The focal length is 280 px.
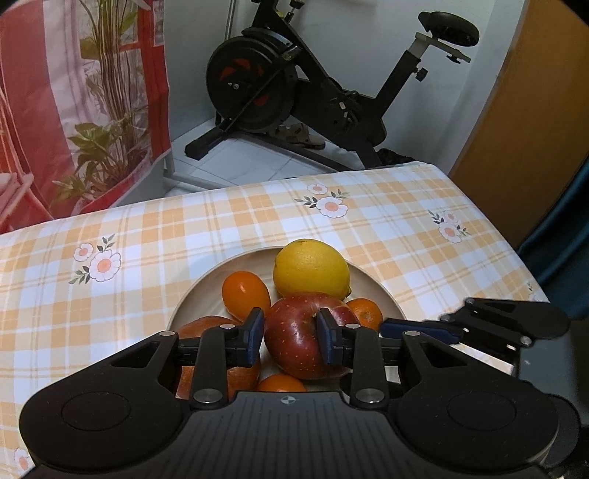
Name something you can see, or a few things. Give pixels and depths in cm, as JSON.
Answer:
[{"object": "red apple", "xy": [306, 335], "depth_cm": 14.8}, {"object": "orange kumquat-looking fruit", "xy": [245, 295], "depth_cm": 20.4}, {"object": "black exercise bike", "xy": [295, 88], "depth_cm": 98.7}, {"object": "cream bowl", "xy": [383, 291], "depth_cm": 23.1}, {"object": "orange-and-white check tablecloth", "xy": [155, 228], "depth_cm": 27.7}, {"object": "big yellow lemon", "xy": [311, 269], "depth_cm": 20.2}]

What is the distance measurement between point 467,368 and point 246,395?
0.210ft

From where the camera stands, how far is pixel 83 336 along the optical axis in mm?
188

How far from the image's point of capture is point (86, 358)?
0.177 meters

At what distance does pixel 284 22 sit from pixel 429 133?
80.4 cm

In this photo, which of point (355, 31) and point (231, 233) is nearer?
point (231, 233)

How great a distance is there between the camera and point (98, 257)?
0.241 meters

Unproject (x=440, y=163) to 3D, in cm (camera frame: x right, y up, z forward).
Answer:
(72.5, 41.3, 112.5)

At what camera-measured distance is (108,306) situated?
0.697 feet

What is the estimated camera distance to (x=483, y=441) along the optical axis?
3.6 cm

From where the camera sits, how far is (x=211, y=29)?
973mm

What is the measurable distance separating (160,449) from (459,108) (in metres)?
1.354

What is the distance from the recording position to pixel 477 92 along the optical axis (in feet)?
2.692

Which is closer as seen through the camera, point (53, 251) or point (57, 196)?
point (53, 251)

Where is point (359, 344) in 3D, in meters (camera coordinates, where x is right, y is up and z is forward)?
(0.025, -0.033, 0.091)

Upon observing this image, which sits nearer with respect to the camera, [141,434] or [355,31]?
[141,434]

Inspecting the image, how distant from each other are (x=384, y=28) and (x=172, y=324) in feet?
4.201

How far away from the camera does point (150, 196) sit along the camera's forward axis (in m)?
0.866
